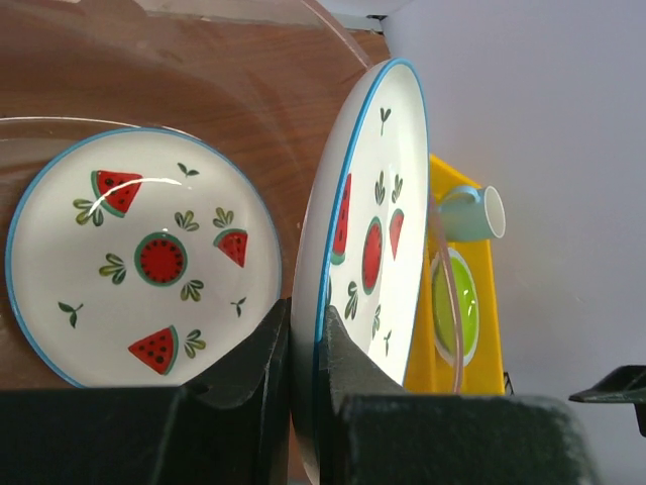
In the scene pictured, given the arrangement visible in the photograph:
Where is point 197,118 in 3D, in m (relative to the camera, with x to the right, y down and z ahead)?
(-0.120, -0.115, 0.355)

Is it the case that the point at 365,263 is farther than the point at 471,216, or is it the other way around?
the point at 471,216

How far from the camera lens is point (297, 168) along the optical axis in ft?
1.458

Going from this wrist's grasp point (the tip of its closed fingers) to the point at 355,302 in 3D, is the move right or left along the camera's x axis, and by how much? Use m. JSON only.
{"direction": "right", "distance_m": 0.021}

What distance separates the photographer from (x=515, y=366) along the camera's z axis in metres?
0.792

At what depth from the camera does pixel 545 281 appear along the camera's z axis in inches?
27.52

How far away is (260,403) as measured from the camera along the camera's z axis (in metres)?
0.070

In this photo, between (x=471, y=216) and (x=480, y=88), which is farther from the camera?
(x=480, y=88)

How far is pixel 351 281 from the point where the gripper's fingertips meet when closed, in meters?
0.044

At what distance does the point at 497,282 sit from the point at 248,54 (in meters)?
0.595

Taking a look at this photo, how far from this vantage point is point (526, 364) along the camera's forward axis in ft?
2.549

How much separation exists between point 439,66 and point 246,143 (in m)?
0.451

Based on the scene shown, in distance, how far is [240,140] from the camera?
0.390 metres

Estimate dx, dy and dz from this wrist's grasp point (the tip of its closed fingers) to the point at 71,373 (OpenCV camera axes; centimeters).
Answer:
(-14.5, 5.1, 8.3)

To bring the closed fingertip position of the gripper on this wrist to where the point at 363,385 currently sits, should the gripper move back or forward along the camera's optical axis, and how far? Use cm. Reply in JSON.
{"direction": "back", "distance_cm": 7.4}

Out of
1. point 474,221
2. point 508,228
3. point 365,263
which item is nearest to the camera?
point 365,263

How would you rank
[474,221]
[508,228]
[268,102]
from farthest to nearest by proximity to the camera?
[508,228] > [474,221] > [268,102]

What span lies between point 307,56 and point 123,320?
0.384 m

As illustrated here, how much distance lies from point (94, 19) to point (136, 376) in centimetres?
23.0

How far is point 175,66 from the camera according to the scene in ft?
1.133

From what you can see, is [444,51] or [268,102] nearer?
[268,102]

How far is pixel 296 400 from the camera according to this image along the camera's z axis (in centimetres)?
10.9

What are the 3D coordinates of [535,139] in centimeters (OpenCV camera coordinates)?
(33.5, -17.2, 63.4)

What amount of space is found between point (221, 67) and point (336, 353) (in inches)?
14.62

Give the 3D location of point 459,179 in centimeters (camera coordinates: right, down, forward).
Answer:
(20.9, -10.6, 63.0)

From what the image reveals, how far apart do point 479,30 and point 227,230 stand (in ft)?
1.811

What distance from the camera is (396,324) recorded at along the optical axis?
267 millimetres
